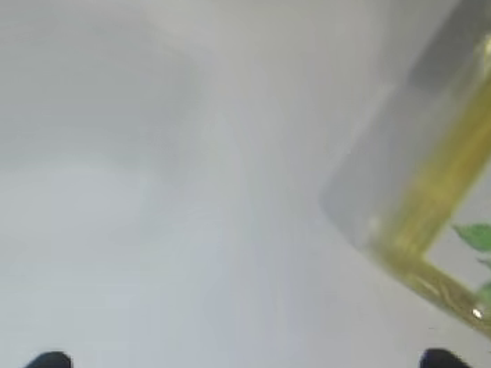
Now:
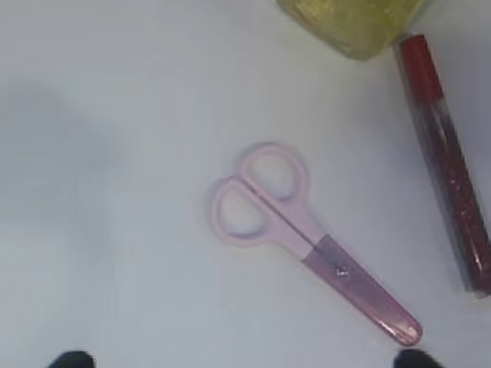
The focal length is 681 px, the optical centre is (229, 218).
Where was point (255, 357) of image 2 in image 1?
out of view
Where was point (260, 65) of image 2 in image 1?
[348, 322]
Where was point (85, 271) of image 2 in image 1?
out of view
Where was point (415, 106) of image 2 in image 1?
out of view
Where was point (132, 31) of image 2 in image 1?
[206, 287]
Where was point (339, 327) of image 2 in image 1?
out of view
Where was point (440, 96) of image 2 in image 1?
out of view
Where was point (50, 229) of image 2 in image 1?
out of view
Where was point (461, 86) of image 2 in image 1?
out of view
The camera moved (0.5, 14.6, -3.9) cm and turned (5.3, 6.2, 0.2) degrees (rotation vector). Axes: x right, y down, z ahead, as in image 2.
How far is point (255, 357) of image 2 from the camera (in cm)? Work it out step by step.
In image 1: out of view, so can't triangulate
Depth: about 32.7 cm
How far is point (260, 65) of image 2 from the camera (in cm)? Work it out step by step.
In image 1: (348, 322)
Lens distortion: small
Corrected for the turn = (348, 322) rotated by (-5.3, -6.2, -0.2) degrees = (275, 386)
Disparity in y = 386 - 65 = 321 px
Pixels from centre = 386 - 218 = 168 px
Depth = (focal length * move down - pixels from centre * move ahead) / disparity = (681 * 14.6 - 168 * (-3.9)) / 321 = (9942.6 - (-655.2)) / 321 = 10597.8 / 321 = 33.0 cm
